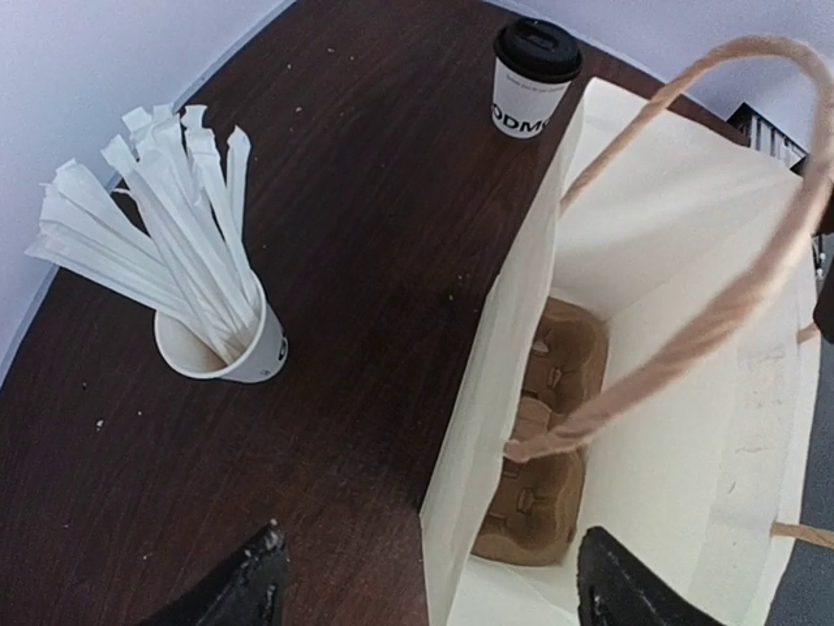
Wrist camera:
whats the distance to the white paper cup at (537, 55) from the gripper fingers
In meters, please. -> I estimate 0.399 meters.
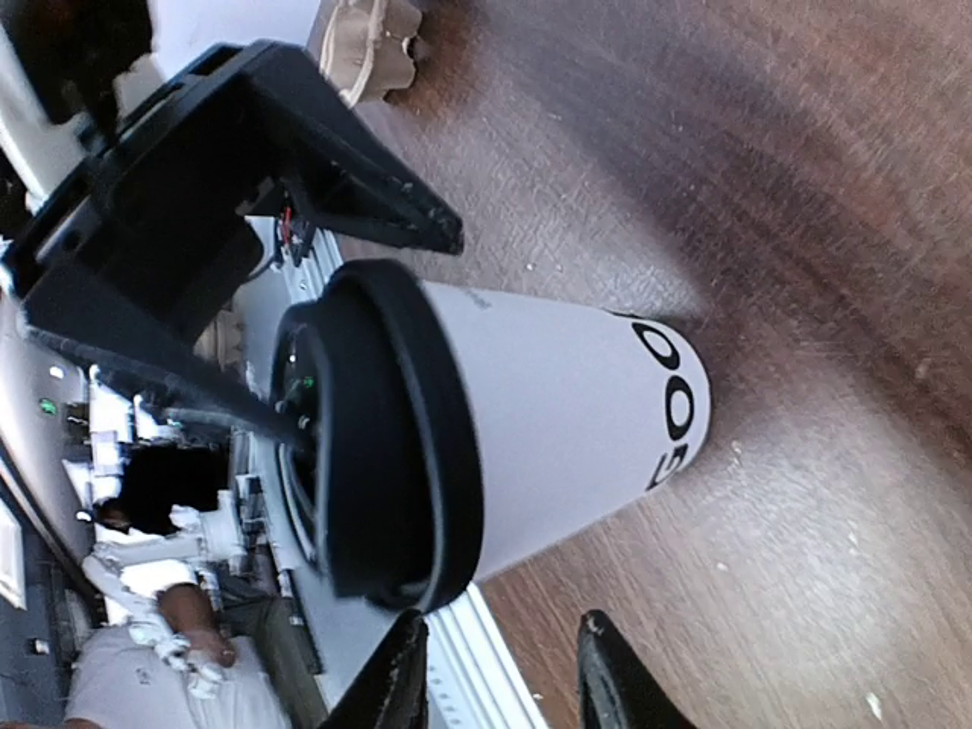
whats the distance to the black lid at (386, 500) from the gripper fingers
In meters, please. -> I estimate 0.036 meters.
